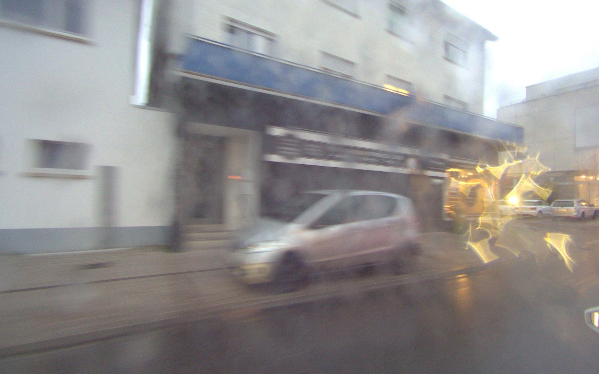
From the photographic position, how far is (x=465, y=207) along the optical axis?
11636mm

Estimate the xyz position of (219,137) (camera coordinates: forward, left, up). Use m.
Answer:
(9.06, 2.42, 1.46)

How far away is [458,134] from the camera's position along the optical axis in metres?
12.4

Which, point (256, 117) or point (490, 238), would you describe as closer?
point (256, 117)

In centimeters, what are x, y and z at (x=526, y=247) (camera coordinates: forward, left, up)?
(892, -652, -163)

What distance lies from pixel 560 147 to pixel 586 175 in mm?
3362

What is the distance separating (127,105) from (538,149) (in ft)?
124

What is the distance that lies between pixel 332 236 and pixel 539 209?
26288mm

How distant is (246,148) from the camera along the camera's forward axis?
886 cm

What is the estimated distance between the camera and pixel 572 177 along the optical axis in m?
29.7

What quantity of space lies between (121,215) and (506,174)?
38.7 meters

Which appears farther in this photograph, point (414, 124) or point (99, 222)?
point (414, 124)

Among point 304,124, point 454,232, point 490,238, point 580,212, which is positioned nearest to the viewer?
point 304,124

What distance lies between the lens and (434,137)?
11966 mm

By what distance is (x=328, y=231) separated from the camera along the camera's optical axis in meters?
5.17

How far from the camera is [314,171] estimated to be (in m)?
9.21

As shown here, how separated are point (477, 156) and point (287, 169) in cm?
940

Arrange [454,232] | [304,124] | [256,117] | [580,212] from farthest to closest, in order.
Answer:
1. [580,212]
2. [454,232]
3. [304,124]
4. [256,117]

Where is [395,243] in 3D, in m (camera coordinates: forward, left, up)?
(5.93, -1.81, -1.01)

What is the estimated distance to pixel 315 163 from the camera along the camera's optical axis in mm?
9063

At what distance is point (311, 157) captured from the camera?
8946mm

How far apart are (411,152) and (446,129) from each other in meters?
1.84

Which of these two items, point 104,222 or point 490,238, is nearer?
point 104,222
